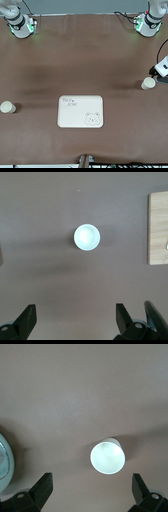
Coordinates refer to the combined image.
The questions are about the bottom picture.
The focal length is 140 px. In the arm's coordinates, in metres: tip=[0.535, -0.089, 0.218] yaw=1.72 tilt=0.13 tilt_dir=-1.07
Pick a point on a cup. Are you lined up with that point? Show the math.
Cup: pixel (107, 456)
Where the gripper would land: (106, 441)
Offset right in the image ≈ 0.003 m
Offset up in the image ≈ -0.045 m
Image right, in the arm's axes = (cos(yaw), sin(yaw)) = (cos(1.72), sin(1.72)) = (-0.149, 0.989)
Image up, in the arm's axes = (-sin(yaw), cos(yaw)) = (-0.989, -0.149)
Move = offset right × image right + offset up × image up = 0.003 × (-0.149, 0.989) + (-0.045) × (-0.989, -0.149) = (0.044, 0.010) m
Goal = tip + move = (0.535, -0.089) + (0.044, 0.010) = (0.579, -0.079) m
Length of the move = √(0.044² + 0.010²) = 0.045 m
Lined up (within 0.02 m)? 0.045 ≥ 0.02, so no
